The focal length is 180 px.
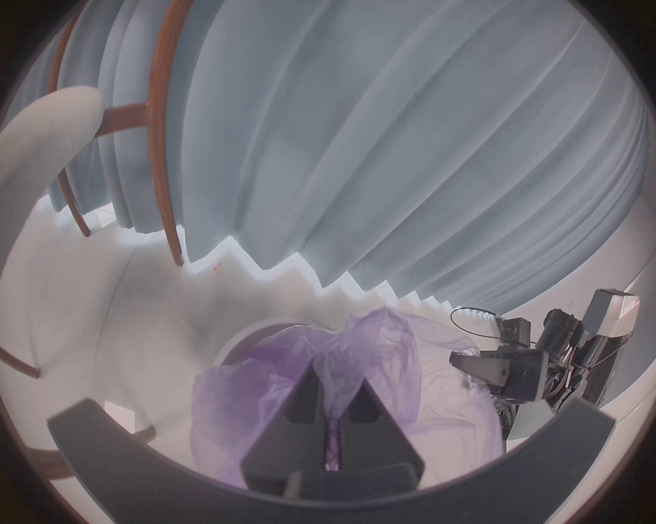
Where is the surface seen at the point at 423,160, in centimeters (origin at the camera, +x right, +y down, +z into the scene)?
(17.5, -18.6, 27.2)

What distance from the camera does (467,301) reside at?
99.4 cm

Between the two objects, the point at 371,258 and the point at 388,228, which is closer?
the point at 388,228

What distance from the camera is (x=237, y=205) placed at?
39.9cm

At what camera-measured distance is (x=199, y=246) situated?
366mm

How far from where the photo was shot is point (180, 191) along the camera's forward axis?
0.232 metres

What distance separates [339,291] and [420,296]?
18.70 inches

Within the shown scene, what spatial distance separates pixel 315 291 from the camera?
22.57 inches

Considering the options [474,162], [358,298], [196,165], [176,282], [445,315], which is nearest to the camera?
[196,165]

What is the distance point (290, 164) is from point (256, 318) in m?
0.374

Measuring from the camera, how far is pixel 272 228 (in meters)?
0.375

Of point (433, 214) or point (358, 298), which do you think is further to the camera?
point (358, 298)

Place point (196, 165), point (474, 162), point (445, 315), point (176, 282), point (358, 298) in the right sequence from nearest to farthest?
point (196, 165)
point (474, 162)
point (176, 282)
point (358, 298)
point (445, 315)

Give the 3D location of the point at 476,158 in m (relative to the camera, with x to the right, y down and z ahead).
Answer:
(0.334, -0.234, 0.289)

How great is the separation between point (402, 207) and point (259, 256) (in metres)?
0.361

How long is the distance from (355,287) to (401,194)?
0.423 metres

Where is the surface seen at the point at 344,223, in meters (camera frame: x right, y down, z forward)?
(0.041, -0.095, 0.433)

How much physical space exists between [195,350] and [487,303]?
171.6cm

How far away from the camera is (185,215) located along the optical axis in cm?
27.1

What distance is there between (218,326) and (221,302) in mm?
62

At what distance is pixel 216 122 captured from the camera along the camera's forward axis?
0.606 feet

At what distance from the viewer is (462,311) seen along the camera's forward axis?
112.0cm

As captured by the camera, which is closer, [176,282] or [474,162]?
[474,162]
